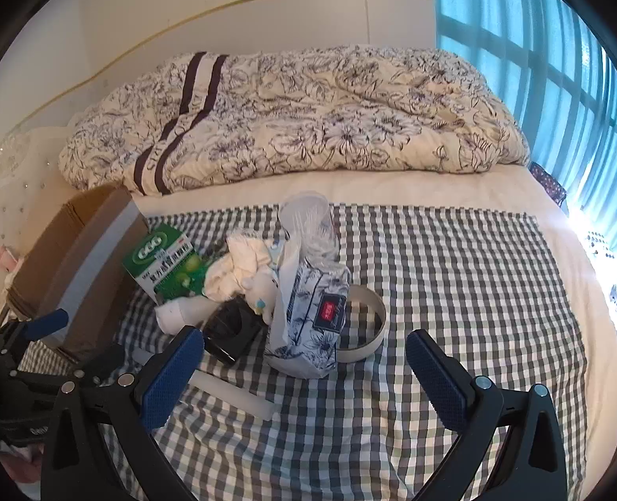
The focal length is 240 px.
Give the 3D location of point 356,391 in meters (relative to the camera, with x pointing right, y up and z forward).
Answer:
(0.048, -0.140, 0.209)

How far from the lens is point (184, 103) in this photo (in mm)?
640

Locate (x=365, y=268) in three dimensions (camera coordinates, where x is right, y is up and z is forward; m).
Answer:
(0.073, -0.023, 0.306)

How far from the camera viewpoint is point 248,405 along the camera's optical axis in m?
0.211

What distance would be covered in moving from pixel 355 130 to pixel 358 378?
44.1cm

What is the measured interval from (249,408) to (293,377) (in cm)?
5.8

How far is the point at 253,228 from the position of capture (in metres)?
0.397

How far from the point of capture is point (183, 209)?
1.570 feet

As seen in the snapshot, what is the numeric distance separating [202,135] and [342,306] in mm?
598

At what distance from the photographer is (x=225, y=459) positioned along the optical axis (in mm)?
157

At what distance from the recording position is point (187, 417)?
0.630 feet

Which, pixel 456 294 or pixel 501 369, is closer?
pixel 501 369

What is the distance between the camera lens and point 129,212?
323 millimetres

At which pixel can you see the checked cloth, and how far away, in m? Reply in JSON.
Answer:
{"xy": [385, 427], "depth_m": 0.181}

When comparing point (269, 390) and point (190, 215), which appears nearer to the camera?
point (269, 390)

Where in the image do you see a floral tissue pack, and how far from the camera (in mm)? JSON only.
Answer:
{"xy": [314, 321], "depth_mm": 208}

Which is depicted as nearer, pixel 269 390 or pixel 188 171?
pixel 269 390

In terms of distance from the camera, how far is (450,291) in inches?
10.58

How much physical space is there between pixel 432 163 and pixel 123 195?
22.29 inches
